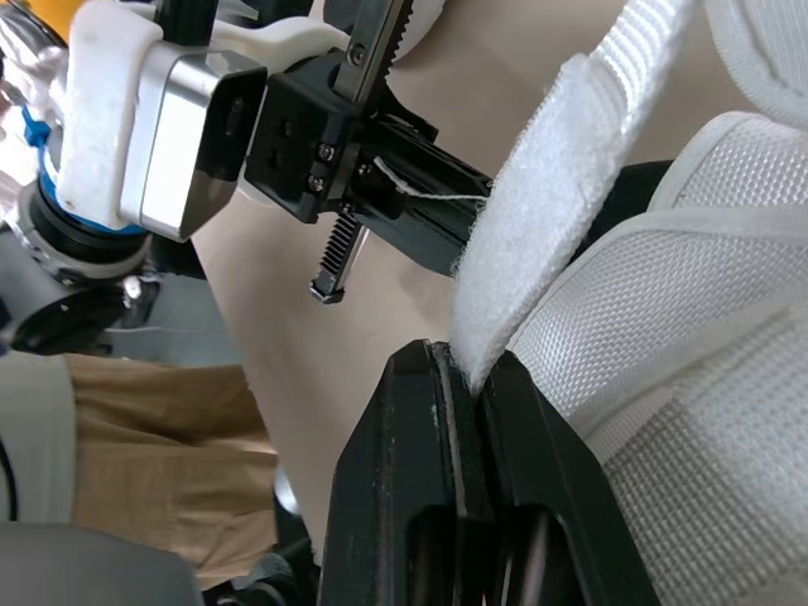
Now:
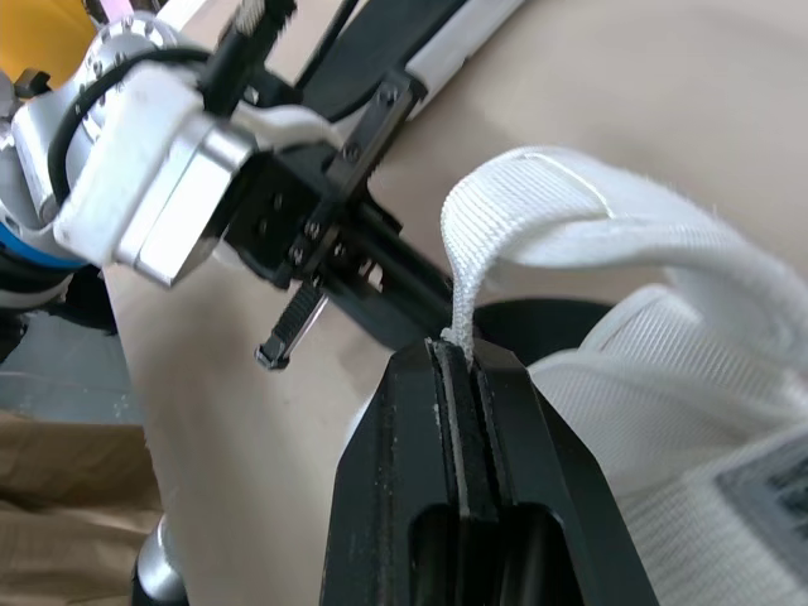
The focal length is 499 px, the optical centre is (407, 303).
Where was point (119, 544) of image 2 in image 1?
[265, 466]
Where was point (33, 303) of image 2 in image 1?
[122, 271]
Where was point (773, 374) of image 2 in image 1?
out of view
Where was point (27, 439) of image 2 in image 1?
[173, 385]
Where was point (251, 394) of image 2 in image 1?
[329, 328]
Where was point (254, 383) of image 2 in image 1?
[329, 317]
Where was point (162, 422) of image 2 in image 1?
[257, 363]
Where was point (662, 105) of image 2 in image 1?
out of view
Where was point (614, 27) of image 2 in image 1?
out of view
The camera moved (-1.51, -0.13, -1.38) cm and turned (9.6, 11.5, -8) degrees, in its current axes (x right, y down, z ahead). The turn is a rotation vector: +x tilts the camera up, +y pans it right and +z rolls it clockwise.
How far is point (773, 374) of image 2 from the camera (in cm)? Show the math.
In image 1: out of view, so can't triangulate
Depth ≈ 9.8 cm
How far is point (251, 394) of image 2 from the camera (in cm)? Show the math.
In image 1: (329, 328)
Lens distortion: small
With the camera's turn undone = (329, 328) rotated by (-9.6, -11.5, 8) degrees = (210, 398)
Disparity in x = 210 - 251 = -41 px
Pixels from centre = 210 - 407 = -197 px
Depth = (focal length * move right - pixels from centre * move ahead) / disparity = (499 * (-1.51) - (-197) * (-1.38)) / (-41) = (-753.49 - 271.86) / (-41) = -1025.35 / (-41) = 25.0 cm
